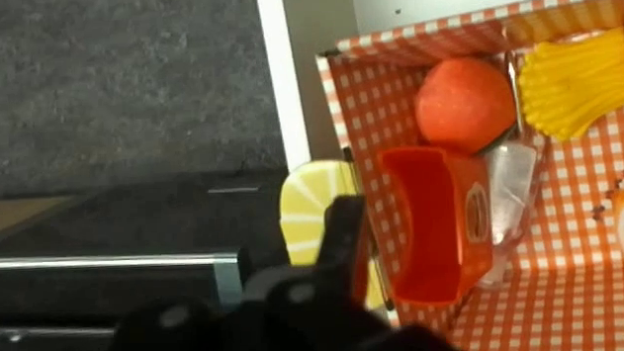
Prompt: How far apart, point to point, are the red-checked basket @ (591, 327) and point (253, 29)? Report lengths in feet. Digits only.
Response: 3.3

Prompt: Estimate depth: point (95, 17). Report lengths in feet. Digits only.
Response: 4.7

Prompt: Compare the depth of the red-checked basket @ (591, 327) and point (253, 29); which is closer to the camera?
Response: red-checked basket @ (591, 327)

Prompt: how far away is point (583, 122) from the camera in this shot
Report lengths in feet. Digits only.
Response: 1.2

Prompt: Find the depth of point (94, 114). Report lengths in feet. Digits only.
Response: 4.8

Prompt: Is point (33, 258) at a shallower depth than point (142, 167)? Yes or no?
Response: yes

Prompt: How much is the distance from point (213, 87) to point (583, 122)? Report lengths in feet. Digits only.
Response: 3.4

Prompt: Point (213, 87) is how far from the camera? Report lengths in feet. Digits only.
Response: 4.4

